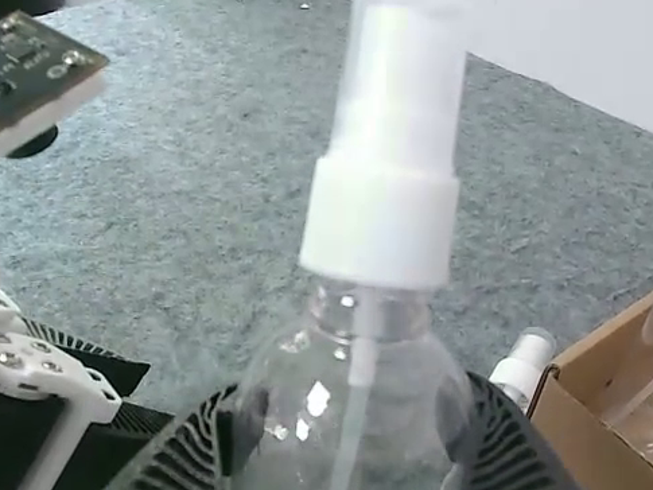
Comparing the spot at <234, 128> and the box wall @ <607, 470>, the more distant object is the spot at <234, 128>.
Straight-line distance, the box wall @ <607, 470> to the spot at <638, 163>: 32 centimetres.
The spot at <308, 27> lies at roughly 66 centimetres from the camera.
Measured from the camera, the spot at <638, 163> is 49 centimetres away.
